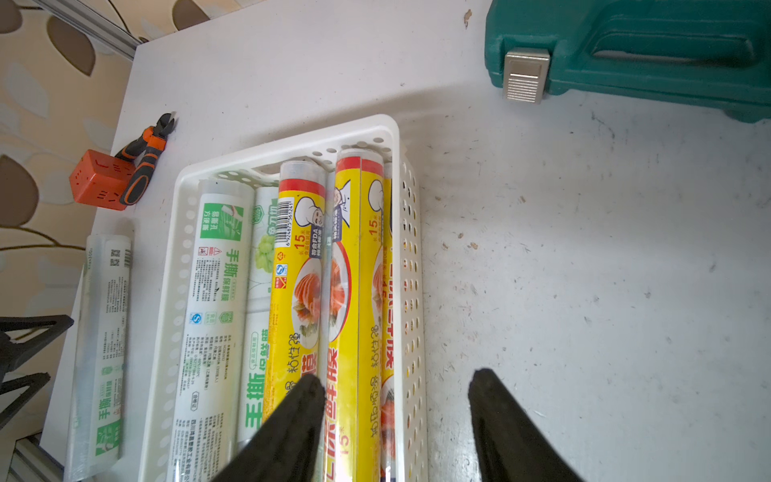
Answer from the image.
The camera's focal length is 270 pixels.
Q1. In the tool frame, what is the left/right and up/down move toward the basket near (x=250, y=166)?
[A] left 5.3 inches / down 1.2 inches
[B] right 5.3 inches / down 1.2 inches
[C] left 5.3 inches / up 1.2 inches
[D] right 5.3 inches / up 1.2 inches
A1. C

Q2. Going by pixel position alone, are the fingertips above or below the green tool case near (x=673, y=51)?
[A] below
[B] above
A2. A

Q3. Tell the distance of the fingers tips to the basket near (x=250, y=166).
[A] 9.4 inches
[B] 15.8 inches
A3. A

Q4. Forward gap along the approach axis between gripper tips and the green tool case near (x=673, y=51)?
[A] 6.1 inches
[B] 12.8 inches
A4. A

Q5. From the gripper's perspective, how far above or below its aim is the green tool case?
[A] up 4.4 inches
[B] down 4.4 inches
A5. A

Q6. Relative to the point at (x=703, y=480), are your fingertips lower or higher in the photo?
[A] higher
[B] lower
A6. A

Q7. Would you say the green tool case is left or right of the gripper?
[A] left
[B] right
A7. B

